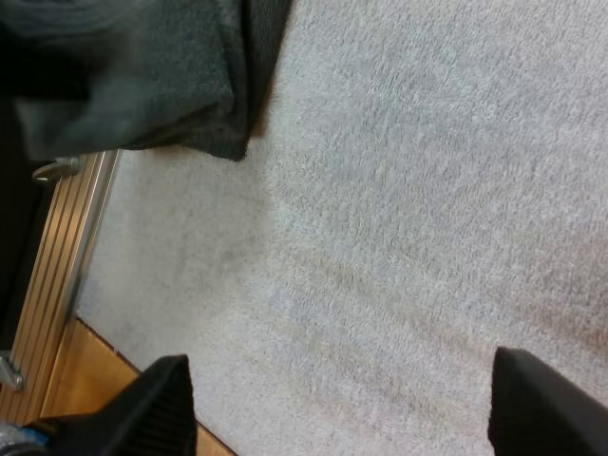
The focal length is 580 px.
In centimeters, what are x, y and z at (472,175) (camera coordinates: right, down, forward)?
(8.7, -3.3, 31.3)

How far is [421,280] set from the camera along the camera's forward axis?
1.087 ft

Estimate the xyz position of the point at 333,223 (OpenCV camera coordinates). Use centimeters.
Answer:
(1.5, -0.9, 37.4)

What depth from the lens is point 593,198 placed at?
0.900ft

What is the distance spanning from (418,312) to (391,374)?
42 millimetres

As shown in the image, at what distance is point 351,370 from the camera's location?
36.0cm

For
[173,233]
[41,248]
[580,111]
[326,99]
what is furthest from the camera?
[41,248]

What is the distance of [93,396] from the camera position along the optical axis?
555 mm

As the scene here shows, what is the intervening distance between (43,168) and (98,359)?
21.2 centimetres

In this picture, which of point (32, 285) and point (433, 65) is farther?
point (32, 285)

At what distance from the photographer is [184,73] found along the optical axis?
390 millimetres

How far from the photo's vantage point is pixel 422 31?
33.7 centimetres

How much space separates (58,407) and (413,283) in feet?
1.44

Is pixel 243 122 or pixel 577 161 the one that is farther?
pixel 243 122

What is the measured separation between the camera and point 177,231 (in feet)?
1.59

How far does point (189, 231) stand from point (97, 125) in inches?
4.59

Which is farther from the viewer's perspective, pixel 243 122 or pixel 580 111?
pixel 243 122

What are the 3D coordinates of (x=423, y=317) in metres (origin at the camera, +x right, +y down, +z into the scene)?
(0.064, 0.046, 0.330)

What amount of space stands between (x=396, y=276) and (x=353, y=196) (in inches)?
2.35

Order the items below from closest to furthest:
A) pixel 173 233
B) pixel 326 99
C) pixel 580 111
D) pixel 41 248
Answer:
1. pixel 580 111
2. pixel 326 99
3. pixel 173 233
4. pixel 41 248

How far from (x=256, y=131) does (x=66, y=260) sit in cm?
28.6

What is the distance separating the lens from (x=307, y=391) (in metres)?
0.38

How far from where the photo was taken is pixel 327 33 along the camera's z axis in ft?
1.26
